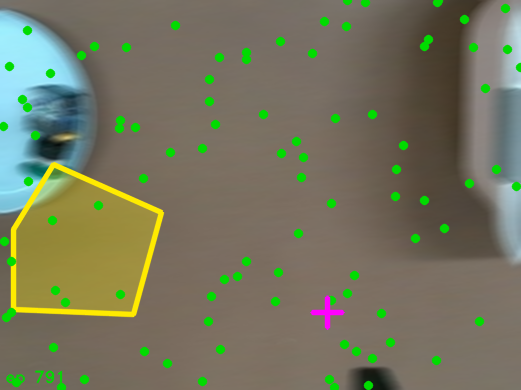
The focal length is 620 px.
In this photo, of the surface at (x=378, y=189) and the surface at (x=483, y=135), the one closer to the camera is the surface at (x=483, y=135).
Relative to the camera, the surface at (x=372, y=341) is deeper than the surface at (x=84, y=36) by 11 cm.
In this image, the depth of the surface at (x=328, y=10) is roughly 53 cm.
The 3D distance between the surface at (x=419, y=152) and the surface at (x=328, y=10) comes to 16 cm.
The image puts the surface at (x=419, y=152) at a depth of 58 cm.
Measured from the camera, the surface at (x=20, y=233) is 58 cm away.
